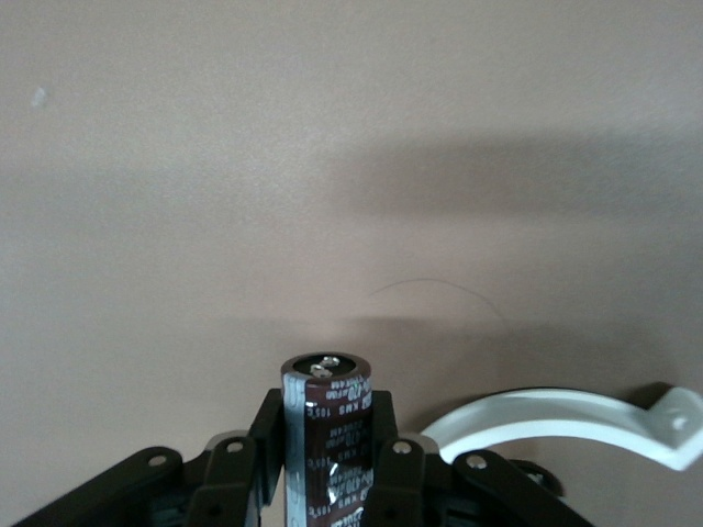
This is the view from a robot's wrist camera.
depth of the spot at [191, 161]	7.5in
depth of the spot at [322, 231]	7.5in
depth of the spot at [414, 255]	7.4in
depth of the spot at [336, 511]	5.3in
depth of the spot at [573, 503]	8.1in
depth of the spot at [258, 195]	7.5in
